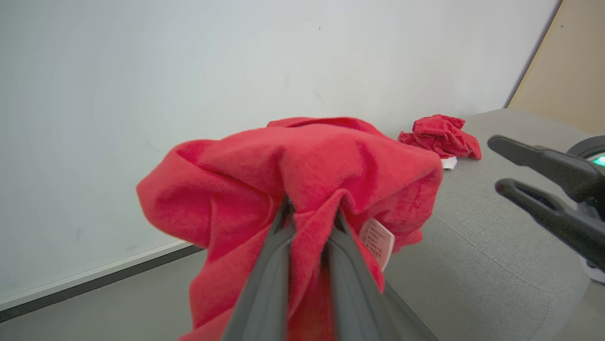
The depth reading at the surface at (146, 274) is 65.2 centimeters.
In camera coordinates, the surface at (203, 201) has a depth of 10.4 centimeters.
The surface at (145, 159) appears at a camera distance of 49.8 centimeters.
